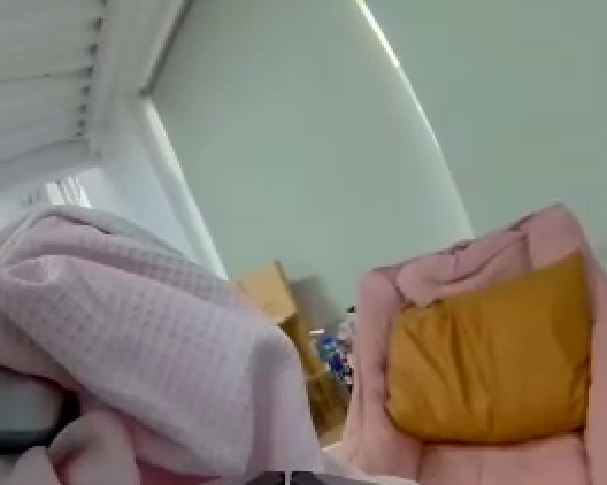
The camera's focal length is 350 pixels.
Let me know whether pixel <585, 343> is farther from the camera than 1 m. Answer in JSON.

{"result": false}

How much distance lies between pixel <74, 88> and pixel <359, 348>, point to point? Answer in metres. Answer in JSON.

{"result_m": 2.66}

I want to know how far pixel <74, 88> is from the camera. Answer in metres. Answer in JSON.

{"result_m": 2.22}

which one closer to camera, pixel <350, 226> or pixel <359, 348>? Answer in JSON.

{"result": "pixel <359, 348>"}

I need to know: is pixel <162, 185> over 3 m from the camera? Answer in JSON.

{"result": false}

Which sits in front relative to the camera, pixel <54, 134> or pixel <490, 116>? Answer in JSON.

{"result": "pixel <490, 116>"}

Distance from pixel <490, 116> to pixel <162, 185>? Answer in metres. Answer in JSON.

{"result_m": 1.99}

